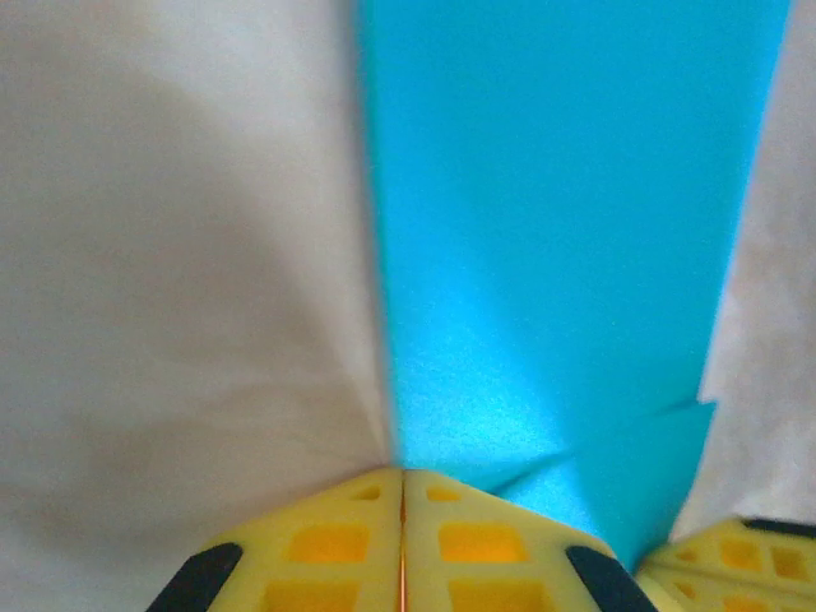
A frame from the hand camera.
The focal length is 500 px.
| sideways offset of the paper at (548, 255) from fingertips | right by 0.029 m |
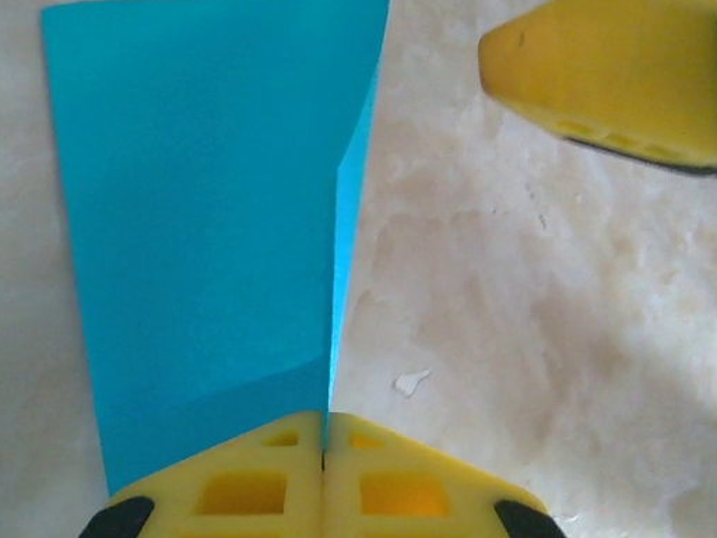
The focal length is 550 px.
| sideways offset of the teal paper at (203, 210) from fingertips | left by 0.031 m |
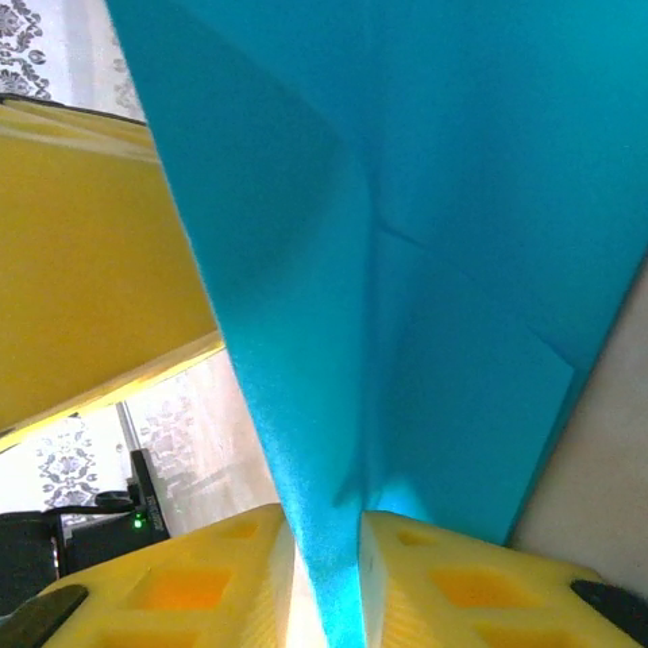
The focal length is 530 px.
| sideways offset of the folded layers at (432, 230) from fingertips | right by 0.010 m |
